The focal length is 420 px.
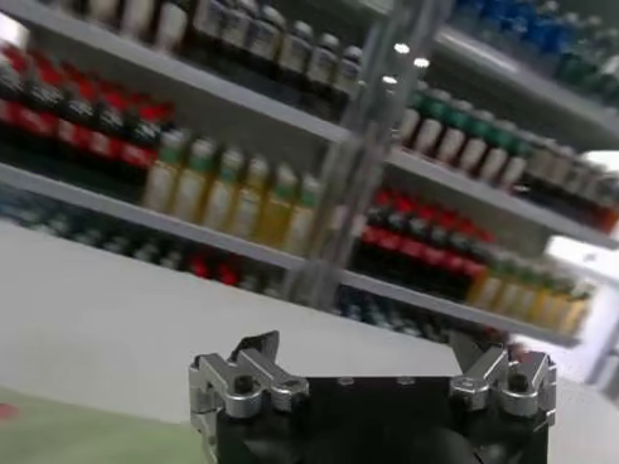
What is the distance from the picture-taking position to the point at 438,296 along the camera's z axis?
1.195 m

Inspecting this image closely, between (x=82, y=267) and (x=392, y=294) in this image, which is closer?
(x=82, y=267)

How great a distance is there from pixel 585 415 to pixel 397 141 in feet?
2.487

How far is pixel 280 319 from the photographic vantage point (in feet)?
1.890

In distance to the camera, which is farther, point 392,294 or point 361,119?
point 392,294

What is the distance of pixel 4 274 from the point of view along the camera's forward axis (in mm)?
462

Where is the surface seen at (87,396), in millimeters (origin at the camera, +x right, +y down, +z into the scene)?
(-178, 132, 345)

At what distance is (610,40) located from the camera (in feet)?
3.891

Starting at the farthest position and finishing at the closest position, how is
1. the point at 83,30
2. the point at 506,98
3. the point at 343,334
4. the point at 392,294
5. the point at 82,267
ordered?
the point at 506,98 > the point at 392,294 > the point at 83,30 > the point at 343,334 > the point at 82,267

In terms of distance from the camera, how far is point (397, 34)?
3.270 feet

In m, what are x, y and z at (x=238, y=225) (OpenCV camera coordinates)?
(-0.179, -0.018, 1.089)

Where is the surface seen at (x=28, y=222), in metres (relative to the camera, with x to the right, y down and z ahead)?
(-0.698, -0.023, 1.087)

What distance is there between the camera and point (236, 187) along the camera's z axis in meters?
1.079

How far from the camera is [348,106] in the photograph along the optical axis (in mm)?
1098

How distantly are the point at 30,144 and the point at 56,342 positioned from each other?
0.780 meters

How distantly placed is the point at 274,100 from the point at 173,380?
0.797 m

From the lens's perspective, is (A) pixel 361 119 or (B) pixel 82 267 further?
(A) pixel 361 119

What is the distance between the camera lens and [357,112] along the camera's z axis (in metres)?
1.049

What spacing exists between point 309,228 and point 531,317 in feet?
2.570

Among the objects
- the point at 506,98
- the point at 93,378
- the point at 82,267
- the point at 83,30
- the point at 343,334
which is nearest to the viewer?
the point at 93,378

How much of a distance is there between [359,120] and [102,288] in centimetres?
72.0

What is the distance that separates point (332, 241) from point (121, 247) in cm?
58.7

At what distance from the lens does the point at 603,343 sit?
7.048 feet
